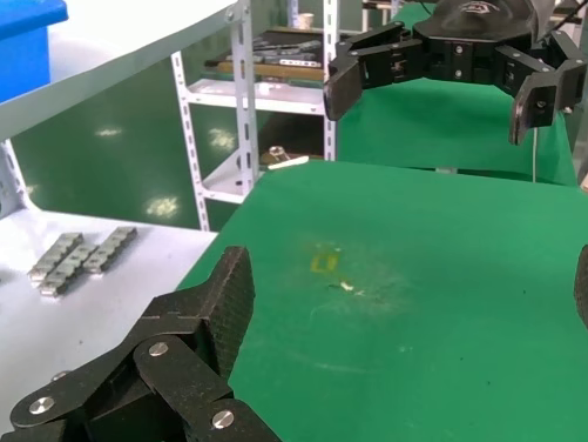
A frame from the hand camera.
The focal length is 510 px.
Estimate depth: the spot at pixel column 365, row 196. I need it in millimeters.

815

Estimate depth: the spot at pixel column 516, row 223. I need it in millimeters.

733

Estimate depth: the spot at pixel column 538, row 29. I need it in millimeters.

323

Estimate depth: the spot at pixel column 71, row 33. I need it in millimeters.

550

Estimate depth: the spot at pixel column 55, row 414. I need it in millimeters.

99

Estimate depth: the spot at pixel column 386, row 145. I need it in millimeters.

1457

